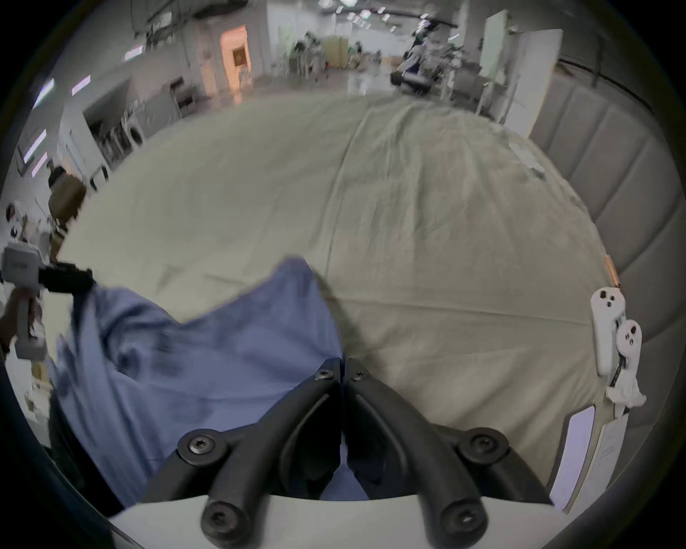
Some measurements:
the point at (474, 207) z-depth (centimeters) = 21.2
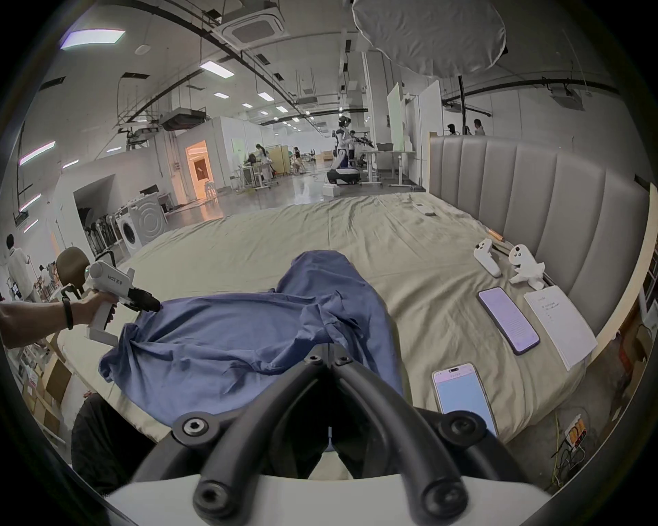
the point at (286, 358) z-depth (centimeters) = 24.9
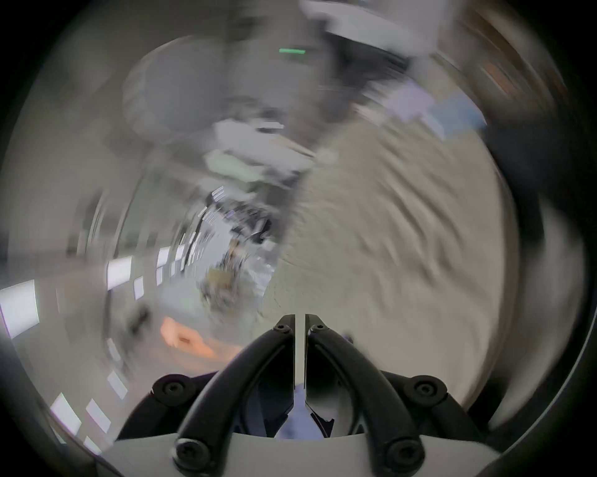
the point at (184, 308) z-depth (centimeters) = 579.8
